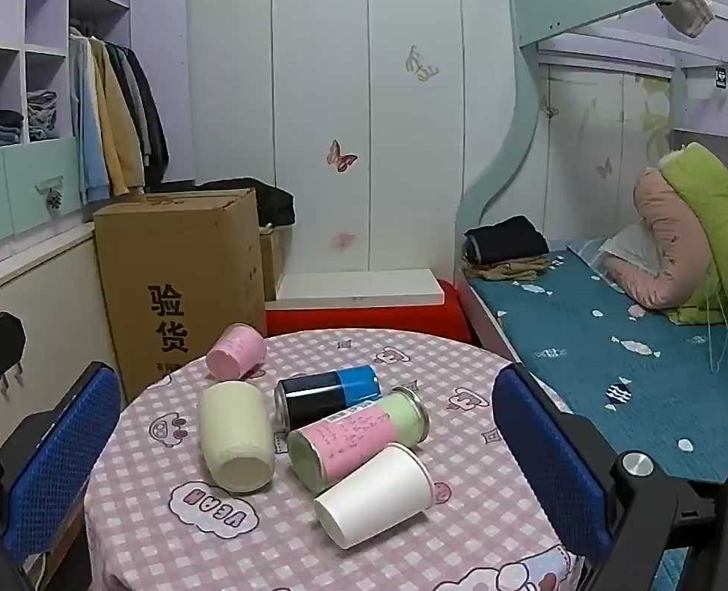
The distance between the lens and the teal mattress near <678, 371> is 1028 mm.
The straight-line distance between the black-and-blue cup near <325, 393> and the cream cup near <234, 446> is 127 mm.
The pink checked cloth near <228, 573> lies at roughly 321 mm from the camera.
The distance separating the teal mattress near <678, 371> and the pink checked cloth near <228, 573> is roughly 1187 mm.
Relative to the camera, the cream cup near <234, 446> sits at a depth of 392 mm.
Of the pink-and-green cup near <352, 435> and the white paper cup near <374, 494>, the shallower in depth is the white paper cup.
